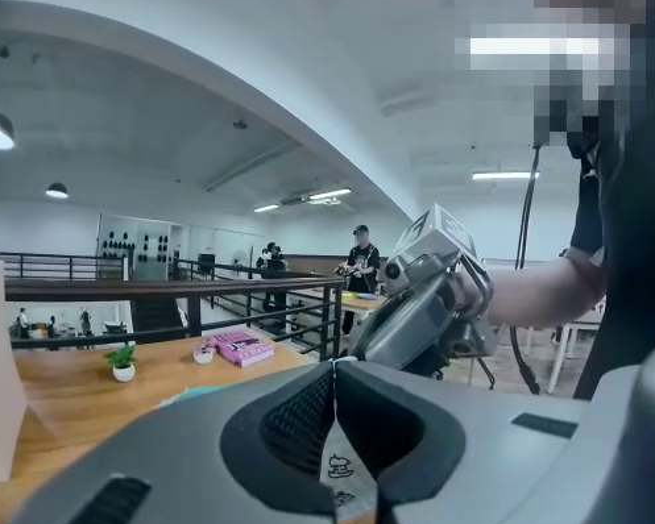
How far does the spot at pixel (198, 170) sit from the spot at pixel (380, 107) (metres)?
4.08 meters
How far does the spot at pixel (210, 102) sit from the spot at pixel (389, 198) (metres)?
2.85 meters
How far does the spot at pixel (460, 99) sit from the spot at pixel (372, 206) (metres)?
3.16 meters
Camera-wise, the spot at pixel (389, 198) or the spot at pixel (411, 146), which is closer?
the spot at pixel (389, 198)
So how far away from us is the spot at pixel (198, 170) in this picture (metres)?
3.95 meters
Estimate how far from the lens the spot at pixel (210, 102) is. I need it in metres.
2.08 meters
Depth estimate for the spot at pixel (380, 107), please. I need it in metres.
2.29 meters
